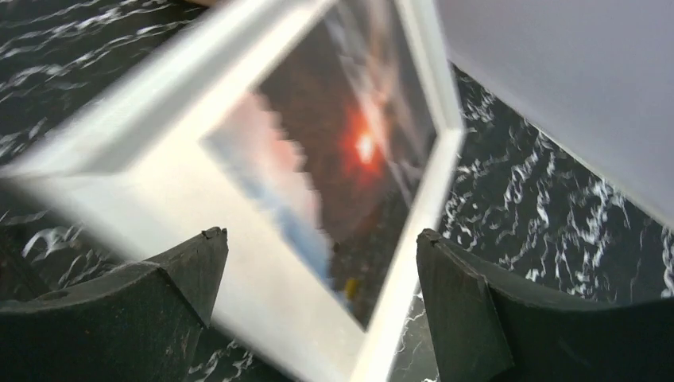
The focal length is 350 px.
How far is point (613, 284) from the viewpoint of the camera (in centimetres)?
50.0

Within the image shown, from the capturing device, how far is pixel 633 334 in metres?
0.04

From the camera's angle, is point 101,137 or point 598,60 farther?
point 598,60

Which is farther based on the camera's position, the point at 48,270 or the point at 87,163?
the point at 48,270

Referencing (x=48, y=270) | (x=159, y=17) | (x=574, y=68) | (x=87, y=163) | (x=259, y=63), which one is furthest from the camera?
(x=574, y=68)

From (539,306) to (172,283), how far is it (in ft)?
0.30

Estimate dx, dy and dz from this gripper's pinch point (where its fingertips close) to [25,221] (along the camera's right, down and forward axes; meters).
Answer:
(-0.316, 0.011, 0.204)

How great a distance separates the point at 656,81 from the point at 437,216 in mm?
408

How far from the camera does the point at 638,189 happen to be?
610 mm

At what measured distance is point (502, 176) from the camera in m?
0.55

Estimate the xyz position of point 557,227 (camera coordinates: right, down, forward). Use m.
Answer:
(0.339, 0.050, 0.527)

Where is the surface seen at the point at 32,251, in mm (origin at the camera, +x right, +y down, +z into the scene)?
(-306, 57, 342)

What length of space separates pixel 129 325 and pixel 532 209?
1.878 ft

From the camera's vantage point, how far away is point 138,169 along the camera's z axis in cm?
15.1

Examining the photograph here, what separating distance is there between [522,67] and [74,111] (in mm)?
716

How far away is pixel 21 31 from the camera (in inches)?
18.32

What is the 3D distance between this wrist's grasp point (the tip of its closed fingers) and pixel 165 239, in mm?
71

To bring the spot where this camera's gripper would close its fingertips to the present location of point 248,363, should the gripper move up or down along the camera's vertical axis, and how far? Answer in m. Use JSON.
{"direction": "down", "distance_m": 0.150}

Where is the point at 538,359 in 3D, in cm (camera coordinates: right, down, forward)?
(3.6, 3.0, 6.1)

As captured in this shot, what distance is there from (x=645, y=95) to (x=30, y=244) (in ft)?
2.78

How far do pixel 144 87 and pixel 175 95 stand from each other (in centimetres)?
1.3

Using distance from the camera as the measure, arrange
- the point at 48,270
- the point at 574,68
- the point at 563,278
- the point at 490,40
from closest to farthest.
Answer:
the point at 48,270 → the point at 563,278 → the point at 574,68 → the point at 490,40

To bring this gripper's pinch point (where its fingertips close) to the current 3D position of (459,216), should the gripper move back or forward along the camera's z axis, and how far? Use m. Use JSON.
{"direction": "forward", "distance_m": 0.342}

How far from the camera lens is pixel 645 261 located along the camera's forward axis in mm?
537

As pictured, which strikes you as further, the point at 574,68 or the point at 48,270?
the point at 574,68

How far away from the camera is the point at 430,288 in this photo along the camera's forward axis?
0.416 ft

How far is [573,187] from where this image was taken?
0.58 m
